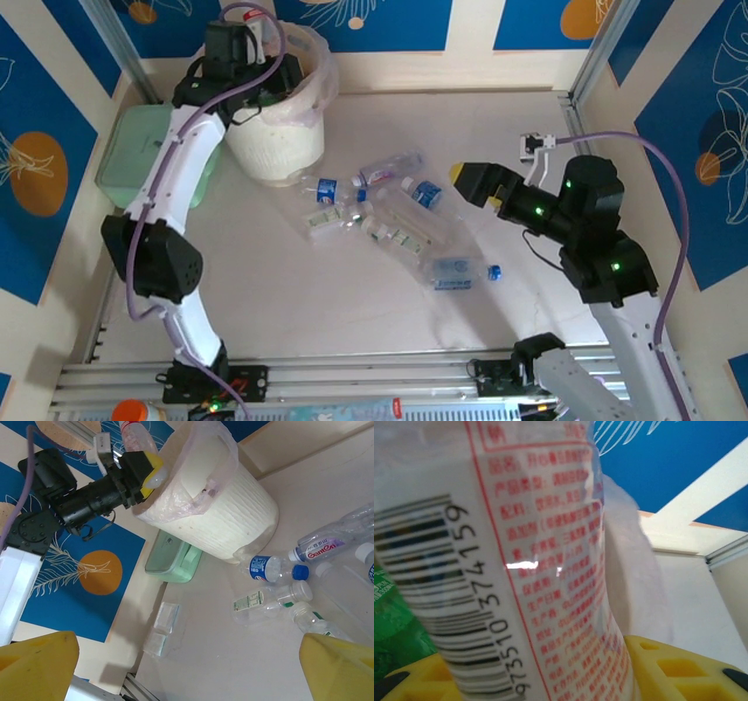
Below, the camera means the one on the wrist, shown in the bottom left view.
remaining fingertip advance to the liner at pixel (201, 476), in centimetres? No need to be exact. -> around 38 cm
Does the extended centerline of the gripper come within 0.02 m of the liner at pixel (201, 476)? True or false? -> false
